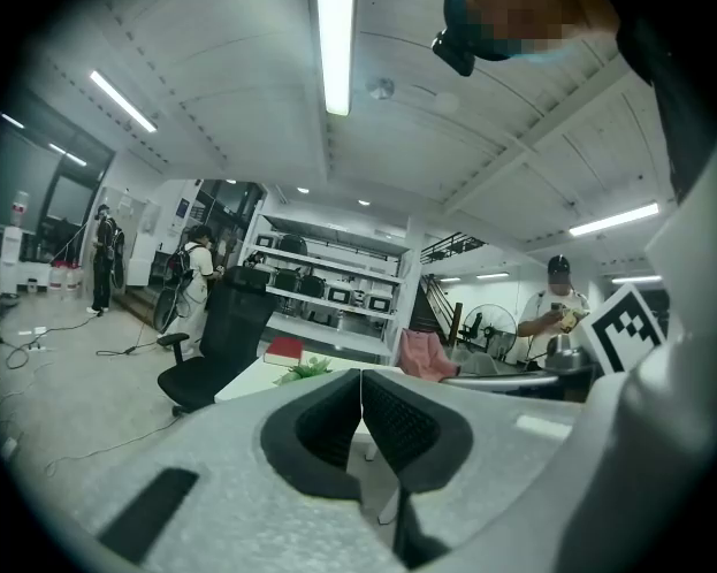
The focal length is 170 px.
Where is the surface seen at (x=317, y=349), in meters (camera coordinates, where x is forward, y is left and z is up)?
(2.469, 0.618, -0.938)

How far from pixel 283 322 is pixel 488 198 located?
331.1 centimetres

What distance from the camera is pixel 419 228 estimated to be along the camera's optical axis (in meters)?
2.525

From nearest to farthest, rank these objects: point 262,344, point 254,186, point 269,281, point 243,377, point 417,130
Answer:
point 243,377 → point 417,130 → point 269,281 → point 262,344 → point 254,186

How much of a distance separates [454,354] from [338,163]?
4868 millimetres

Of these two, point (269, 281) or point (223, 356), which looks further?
point (269, 281)

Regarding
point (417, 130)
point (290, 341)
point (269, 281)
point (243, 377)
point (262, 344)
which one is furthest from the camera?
point (262, 344)

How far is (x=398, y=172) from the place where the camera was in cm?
210.6

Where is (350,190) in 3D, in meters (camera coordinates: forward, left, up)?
(2.475, 0.128, 1.490)

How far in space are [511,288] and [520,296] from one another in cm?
38.4

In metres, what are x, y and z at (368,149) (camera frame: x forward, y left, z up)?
(1.793, -0.123, 1.693)

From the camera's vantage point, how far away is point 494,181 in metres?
1.439

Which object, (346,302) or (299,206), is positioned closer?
(346,302)

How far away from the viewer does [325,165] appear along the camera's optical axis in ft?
6.519

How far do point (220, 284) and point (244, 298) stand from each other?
0.227 meters

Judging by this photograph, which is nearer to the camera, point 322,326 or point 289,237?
point 289,237

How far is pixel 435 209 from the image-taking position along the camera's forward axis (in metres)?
2.548

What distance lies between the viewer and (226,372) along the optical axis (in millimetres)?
987

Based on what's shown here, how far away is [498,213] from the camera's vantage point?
222.3cm

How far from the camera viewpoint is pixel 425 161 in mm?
1779

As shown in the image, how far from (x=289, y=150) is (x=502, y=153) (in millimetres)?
2609

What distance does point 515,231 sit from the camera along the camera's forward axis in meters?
2.496

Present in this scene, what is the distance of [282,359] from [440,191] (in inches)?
110.94
